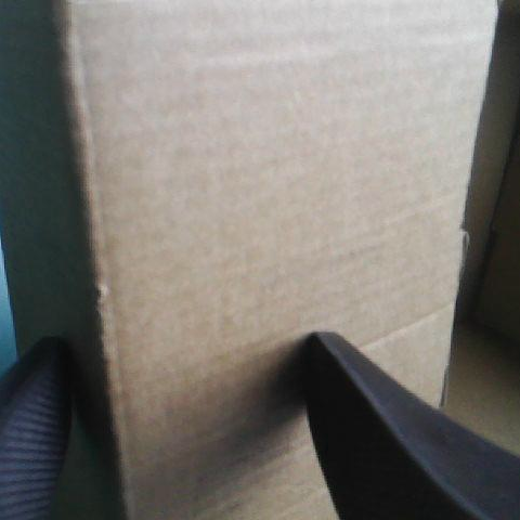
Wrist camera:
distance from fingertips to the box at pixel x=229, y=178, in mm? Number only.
48
